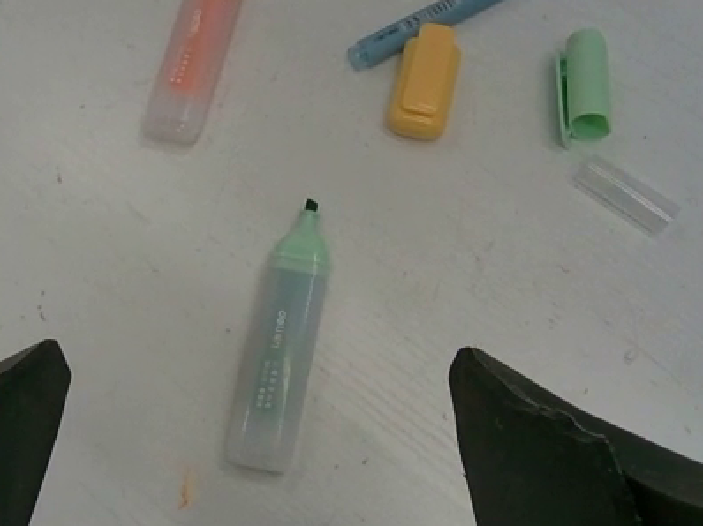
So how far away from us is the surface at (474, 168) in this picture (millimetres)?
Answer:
I'd estimate 288 mm.
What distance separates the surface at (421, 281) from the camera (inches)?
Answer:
Maybe 10.7 in.
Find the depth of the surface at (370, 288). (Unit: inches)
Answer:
About 10.7 in.
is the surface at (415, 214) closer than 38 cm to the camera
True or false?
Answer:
True
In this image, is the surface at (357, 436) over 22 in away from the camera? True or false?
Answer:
False
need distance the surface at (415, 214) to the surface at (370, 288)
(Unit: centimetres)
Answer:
About 3.6 cm, straight-line.
